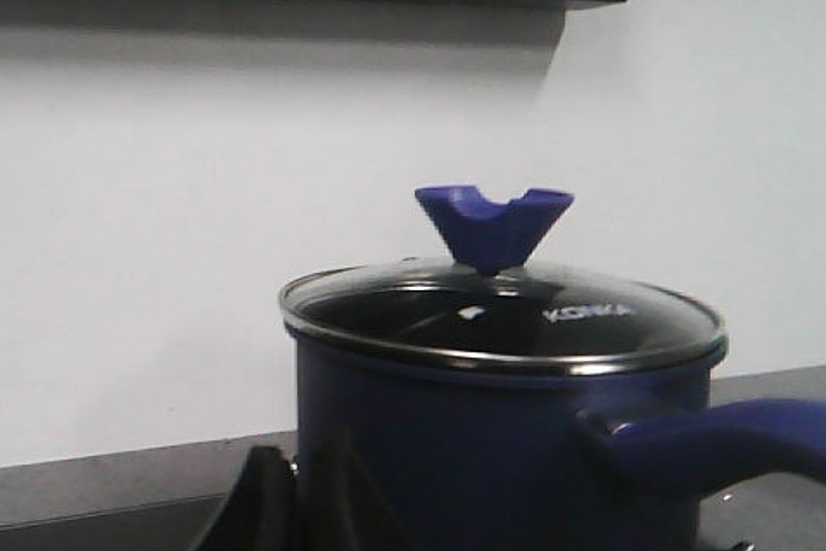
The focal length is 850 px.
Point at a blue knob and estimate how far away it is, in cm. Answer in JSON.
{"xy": [491, 221], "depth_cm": 31.5}
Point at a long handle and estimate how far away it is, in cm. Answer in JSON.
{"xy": [740, 443], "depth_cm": 21.1}
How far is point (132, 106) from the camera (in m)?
0.54
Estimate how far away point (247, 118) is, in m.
0.56
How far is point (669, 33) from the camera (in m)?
0.67
